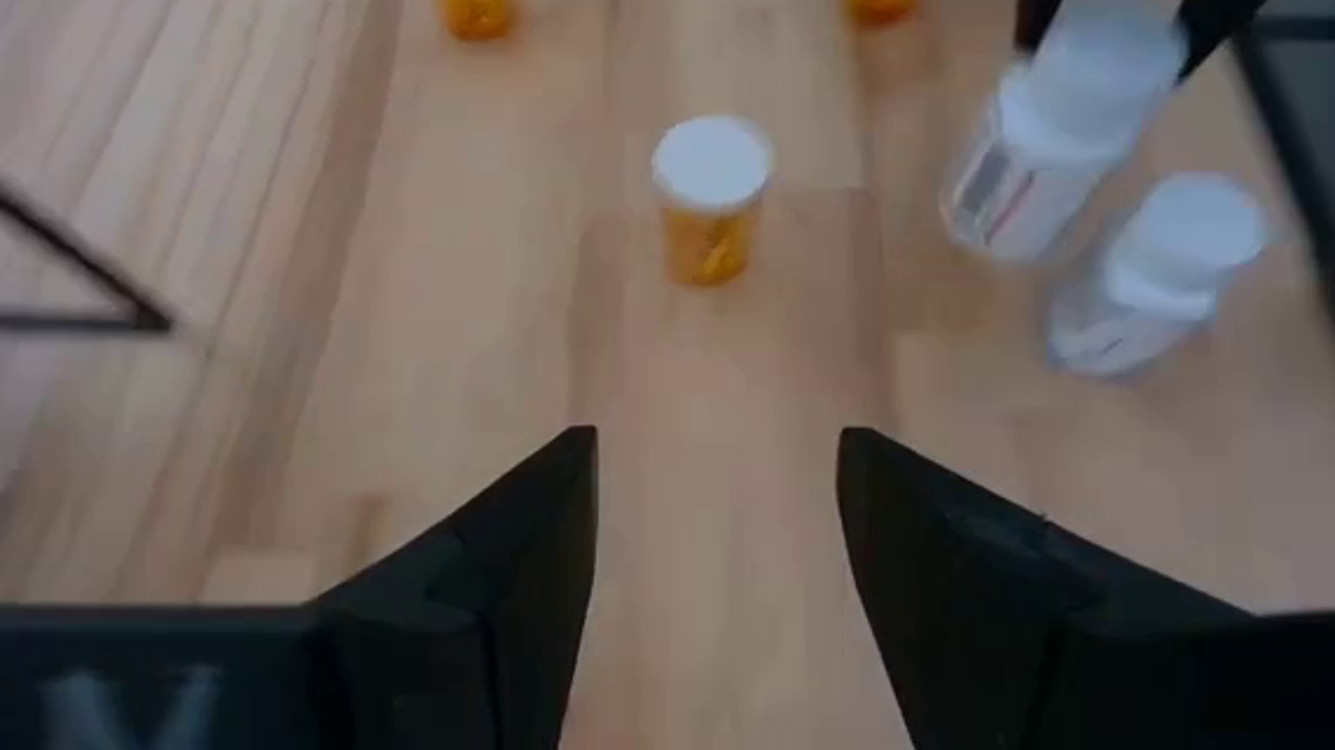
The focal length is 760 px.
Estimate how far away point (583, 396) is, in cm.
32.5
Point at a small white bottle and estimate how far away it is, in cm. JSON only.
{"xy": [1130, 304], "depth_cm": 27.4}
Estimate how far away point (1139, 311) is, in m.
0.274
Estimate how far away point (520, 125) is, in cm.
39.2
